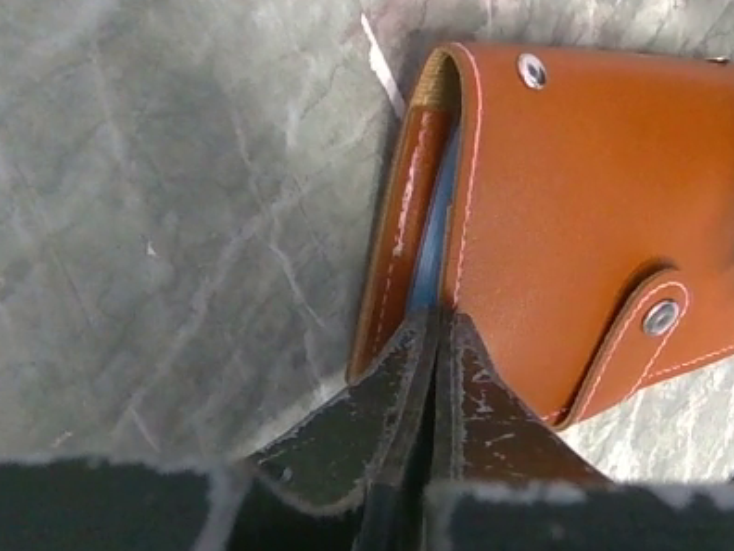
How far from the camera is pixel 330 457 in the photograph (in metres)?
0.082

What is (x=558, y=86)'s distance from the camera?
14.0cm

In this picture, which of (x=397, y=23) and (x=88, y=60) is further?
(x=397, y=23)

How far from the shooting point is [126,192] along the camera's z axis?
12.1 cm

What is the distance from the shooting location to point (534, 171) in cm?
14.1

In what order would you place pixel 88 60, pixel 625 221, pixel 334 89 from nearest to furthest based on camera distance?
pixel 88 60 → pixel 334 89 → pixel 625 221

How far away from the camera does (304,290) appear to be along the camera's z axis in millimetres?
144

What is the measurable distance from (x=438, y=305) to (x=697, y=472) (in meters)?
0.163

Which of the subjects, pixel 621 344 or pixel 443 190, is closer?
pixel 443 190

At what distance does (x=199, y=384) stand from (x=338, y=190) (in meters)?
0.040

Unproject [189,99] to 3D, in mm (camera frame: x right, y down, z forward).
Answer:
(-26, -26, 121)

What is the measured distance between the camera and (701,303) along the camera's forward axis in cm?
18.0

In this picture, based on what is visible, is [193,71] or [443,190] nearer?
[193,71]

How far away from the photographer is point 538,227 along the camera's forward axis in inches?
5.76

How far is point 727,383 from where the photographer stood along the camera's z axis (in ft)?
0.822

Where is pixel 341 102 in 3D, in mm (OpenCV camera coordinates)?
(-4, -29, 136)

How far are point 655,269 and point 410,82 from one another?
0.226ft

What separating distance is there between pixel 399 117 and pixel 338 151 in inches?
0.54

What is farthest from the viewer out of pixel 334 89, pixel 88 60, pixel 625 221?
pixel 625 221

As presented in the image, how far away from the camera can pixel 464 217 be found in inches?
5.40

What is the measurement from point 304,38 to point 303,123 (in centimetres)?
1.4

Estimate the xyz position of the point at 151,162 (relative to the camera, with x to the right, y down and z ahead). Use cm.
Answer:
(-3.1, -1.7, 12.1)
